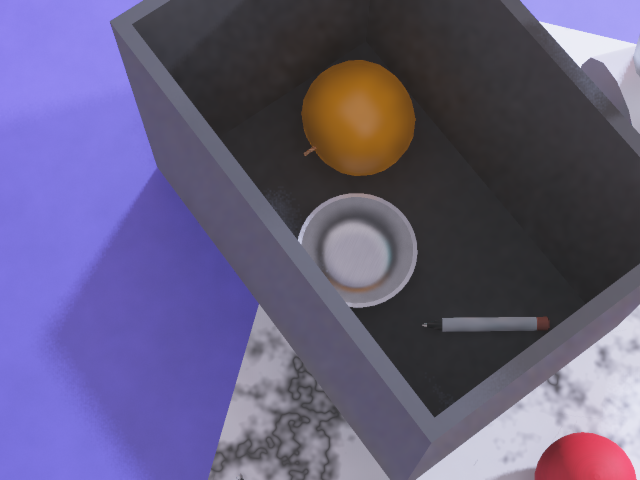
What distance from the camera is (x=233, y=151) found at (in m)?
0.873

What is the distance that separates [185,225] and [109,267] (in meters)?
0.064

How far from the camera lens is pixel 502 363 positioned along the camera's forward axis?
823mm

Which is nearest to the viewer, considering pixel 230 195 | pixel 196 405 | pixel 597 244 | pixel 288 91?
pixel 230 195

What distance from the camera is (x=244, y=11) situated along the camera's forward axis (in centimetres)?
73.7

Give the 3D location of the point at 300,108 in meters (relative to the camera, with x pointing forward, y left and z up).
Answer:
(0.885, 0.015, 0.101)

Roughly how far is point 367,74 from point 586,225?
18.4 centimetres

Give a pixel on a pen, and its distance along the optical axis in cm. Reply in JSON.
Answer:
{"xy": [490, 324], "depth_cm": 82.2}

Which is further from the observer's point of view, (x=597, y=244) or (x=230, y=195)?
(x=597, y=244)

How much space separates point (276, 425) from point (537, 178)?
24.9 centimetres

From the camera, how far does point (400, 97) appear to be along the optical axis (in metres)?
0.809

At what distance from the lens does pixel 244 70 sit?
80.8 cm

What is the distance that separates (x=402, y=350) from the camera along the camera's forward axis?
32.48 inches

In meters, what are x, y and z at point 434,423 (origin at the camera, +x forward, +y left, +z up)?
(0.591, -0.059, -0.094)

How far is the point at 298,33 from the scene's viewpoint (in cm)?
81.5

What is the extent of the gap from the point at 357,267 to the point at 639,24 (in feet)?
1.001

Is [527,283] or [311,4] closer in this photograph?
[311,4]

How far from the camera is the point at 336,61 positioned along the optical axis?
2.948 ft
